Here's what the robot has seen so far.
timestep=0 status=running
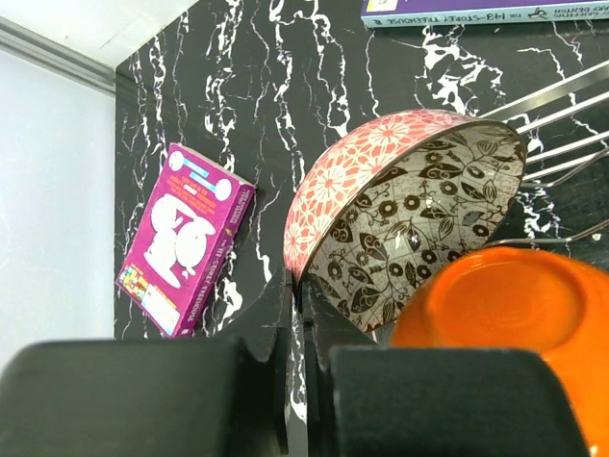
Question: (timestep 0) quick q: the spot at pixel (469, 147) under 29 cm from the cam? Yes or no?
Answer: yes

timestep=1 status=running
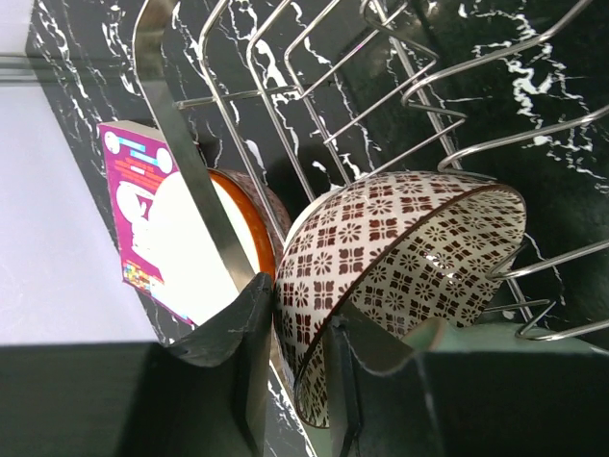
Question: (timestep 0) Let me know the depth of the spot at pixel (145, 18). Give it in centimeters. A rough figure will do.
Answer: 54 cm

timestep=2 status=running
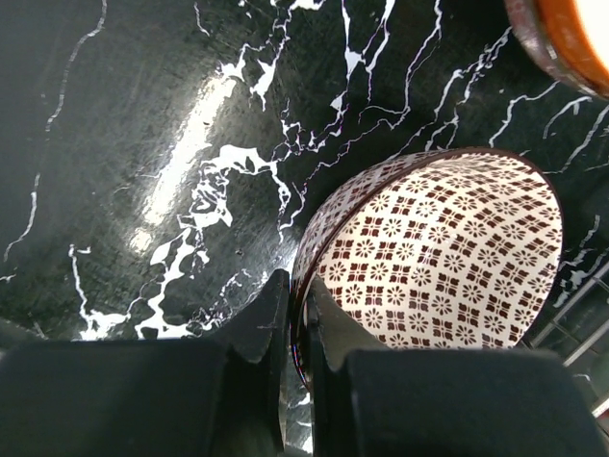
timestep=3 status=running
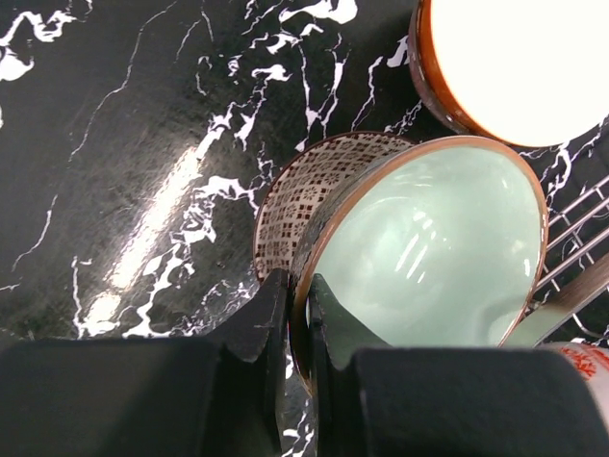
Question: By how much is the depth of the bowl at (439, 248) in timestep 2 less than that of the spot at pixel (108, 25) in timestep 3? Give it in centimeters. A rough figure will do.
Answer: 4 cm

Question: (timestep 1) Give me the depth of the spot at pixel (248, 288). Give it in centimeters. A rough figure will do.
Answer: 12 cm

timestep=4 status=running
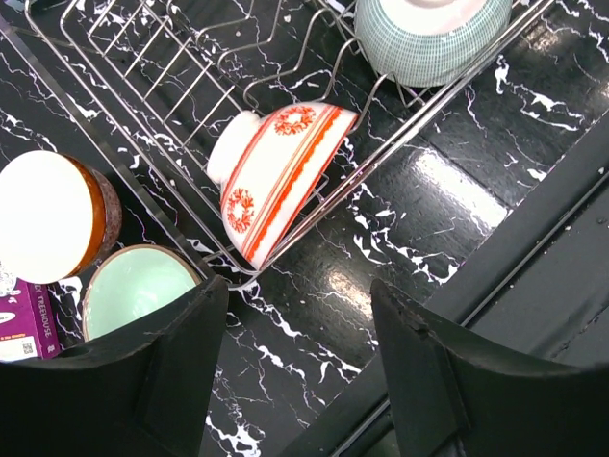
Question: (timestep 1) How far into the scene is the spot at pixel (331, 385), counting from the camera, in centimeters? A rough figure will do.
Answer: 9 cm

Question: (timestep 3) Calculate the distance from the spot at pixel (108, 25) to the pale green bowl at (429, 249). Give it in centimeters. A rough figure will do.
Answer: 22 cm

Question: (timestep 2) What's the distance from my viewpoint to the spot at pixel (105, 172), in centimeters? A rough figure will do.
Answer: 19 cm

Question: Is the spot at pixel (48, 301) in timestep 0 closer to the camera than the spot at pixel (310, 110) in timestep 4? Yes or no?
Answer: no

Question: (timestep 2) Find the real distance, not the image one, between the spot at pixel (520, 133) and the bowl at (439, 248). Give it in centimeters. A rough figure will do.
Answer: 7 cm

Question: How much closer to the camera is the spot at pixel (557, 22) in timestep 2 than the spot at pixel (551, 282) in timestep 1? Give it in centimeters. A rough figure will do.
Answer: 7 cm

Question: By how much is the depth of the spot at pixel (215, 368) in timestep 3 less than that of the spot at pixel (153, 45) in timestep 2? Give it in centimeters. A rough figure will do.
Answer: 13 cm

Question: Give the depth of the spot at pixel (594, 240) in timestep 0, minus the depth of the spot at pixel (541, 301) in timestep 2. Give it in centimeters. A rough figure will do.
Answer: 8 cm

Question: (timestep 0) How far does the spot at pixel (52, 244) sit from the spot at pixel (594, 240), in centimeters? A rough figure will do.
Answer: 59 cm

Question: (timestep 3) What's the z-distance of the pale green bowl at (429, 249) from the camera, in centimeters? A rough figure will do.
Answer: 18 cm

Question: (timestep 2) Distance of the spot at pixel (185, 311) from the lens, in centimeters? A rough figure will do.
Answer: 21 cm

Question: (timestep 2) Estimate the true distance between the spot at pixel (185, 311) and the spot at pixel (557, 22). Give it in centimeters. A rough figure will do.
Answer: 21 cm

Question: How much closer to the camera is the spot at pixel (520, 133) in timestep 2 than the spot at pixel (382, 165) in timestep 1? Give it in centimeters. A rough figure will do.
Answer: 4 cm

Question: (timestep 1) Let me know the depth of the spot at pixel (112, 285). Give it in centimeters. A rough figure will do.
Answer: 54 cm

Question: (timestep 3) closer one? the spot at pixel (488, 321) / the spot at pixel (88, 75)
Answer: the spot at pixel (488, 321)

